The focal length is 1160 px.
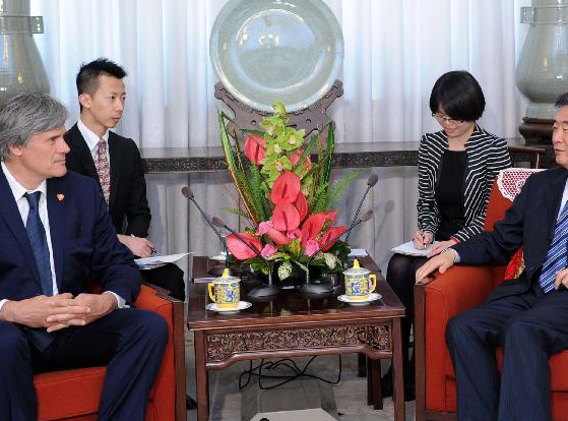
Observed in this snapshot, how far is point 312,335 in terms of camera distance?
10.5 ft

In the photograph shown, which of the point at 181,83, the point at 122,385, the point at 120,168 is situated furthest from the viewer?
the point at 181,83

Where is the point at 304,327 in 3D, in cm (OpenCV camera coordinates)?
(6, 32, 319)

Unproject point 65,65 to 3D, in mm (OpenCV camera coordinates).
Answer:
(-912, -605, 4859)

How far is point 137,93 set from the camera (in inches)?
194

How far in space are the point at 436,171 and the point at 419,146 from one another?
0.36 meters

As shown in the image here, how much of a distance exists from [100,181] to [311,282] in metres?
1.00

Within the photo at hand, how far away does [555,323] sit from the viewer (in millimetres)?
3155

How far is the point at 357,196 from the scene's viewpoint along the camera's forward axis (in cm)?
506

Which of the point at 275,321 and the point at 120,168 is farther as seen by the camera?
the point at 120,168

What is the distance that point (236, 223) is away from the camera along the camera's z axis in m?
4.83

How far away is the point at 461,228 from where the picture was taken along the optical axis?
4157 mm

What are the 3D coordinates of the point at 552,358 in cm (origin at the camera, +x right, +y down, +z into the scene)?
(73, 40, 314)

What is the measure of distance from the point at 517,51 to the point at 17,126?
265cm

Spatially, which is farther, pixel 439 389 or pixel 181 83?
pixel 181 83

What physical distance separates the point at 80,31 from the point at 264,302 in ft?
6.47

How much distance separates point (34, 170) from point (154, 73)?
70.0 inches

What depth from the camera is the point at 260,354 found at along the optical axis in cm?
318

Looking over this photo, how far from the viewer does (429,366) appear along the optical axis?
334cm

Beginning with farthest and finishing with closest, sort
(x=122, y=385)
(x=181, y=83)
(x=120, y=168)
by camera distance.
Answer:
(x=181, y=83) → (x=120, y=168) → (x=122, y=385)

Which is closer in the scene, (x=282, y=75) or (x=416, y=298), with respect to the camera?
(x=416, y=298)

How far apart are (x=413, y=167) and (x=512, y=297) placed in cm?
188

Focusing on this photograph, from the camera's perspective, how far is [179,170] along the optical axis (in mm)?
4485
